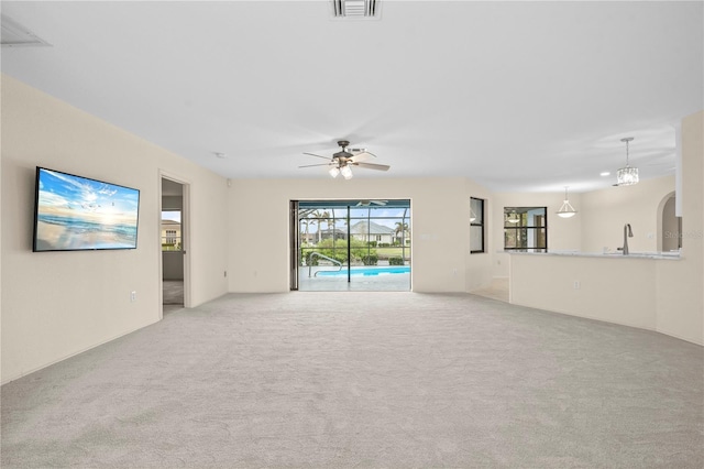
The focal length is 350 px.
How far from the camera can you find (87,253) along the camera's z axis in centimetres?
369

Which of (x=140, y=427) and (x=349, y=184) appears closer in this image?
(x=140, y=427)

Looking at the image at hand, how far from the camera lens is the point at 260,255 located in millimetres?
7629

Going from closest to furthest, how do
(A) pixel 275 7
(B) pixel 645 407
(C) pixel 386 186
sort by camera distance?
(A) pixel 275 7 < (B) pixel 645 407 < (C) pixel 386 186

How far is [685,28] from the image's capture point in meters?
2.24

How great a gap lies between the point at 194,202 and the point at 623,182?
6456mm

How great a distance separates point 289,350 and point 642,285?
178 inches

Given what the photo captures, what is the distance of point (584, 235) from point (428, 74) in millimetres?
9455

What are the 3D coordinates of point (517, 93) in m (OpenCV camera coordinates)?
(1.50, -1.28, 3.21)

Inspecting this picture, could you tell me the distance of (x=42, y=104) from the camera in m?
3.17

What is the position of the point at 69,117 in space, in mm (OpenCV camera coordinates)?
(-2778, -1154, 3473)

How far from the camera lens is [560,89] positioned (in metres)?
3.13

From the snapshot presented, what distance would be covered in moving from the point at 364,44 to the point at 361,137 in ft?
6.76

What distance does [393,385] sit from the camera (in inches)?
109

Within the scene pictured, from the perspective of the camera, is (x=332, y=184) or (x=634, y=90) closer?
(x=634, y=90)

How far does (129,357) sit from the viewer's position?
3.46 metres

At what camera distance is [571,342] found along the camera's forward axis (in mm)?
3859

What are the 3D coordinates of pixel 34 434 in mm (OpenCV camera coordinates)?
(-1902, 1196, 2113)

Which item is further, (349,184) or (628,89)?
(349,184)

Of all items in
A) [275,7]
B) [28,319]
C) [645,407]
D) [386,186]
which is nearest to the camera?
[275,7]

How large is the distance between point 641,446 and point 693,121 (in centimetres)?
370

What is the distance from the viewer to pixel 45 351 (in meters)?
3.19

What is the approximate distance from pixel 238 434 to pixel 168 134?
3717mm
